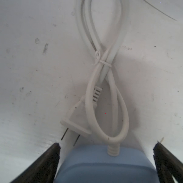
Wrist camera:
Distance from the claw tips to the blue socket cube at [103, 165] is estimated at 12 millimetres.
